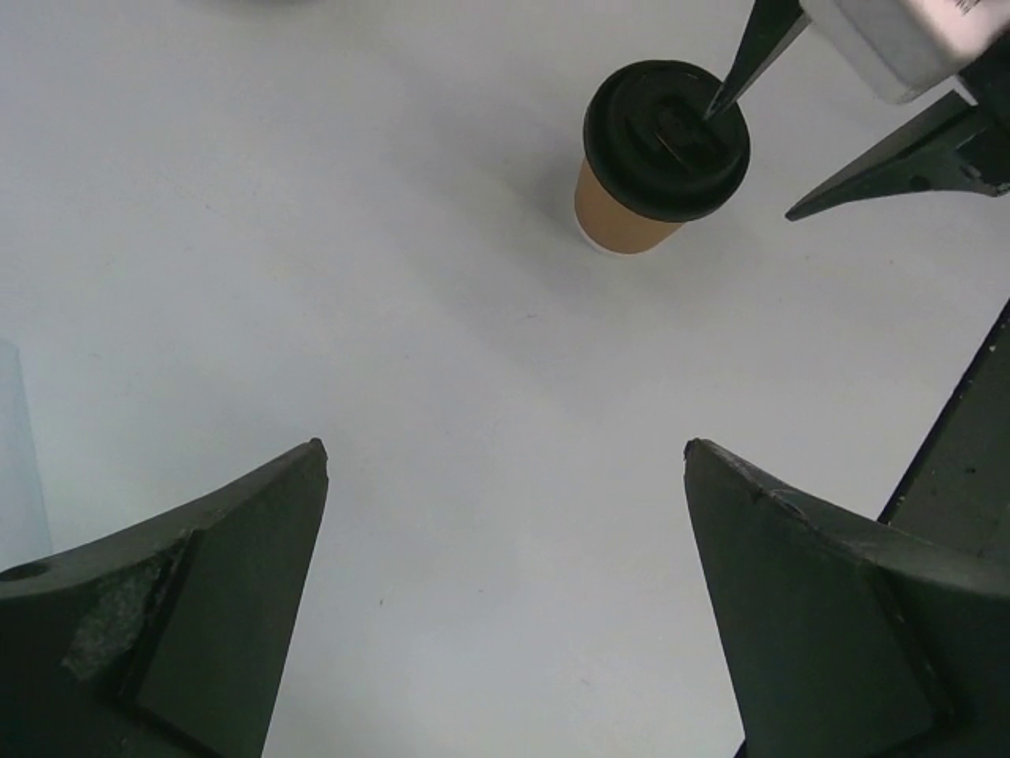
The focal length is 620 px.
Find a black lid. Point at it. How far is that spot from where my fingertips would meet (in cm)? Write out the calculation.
Where the fingertips would meet: pixel (502, 457), depth ~ 14.9 cm
Black lid: pixel (671, 165), depth ~ 30.4 cm
Forward = object depth - fingertip depth = 30.4 - 14.9 = 15.5 cm
Right of the fingertips ~ 8.1 cm
Down from the fingertips ~ -12.6 cm
Distance = sqrt(forward**2 + right**2 + down**2) = sqrt(15.5**2 + 8.1**2 + (-12.6)**2) = 21.6 cm
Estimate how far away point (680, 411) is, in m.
0.39
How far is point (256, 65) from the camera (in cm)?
39.4
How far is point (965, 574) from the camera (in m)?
0.07
